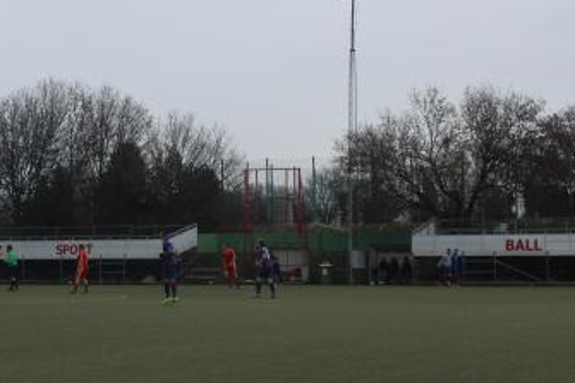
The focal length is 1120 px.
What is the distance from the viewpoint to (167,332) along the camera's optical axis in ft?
61.4

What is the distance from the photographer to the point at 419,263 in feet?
179

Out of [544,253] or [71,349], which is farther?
[544,253]

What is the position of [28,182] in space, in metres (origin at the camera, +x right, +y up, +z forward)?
(-18.43, 0.61, 79.57)

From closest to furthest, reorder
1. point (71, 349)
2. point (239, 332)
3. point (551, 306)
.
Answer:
point (71, 349) → point (239, 332) → point (551, 306)

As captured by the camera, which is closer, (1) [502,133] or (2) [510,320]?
(2) [510,320]

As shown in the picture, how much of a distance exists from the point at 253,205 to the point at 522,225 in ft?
56.4

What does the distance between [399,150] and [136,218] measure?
21955 mm

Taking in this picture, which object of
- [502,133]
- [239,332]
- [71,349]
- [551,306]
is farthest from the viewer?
[502,133]

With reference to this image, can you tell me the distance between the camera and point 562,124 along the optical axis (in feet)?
240

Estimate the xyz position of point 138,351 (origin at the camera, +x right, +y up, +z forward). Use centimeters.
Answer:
(-201, -215, 1517)

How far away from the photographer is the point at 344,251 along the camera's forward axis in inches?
2281

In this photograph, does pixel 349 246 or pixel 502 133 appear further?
pixel 502 133

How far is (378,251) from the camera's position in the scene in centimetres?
5781

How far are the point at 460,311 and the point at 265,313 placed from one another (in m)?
4.49

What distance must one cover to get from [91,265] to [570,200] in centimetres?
2981

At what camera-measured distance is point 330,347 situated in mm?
15769

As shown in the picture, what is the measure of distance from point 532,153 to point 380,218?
386 inches

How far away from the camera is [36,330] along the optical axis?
63.7 ft

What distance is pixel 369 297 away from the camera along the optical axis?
116 ft

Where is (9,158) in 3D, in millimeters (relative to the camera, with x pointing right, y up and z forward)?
(-19775, 2314, 79485)

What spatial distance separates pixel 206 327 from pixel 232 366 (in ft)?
23.3

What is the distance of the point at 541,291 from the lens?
4196 centimetres
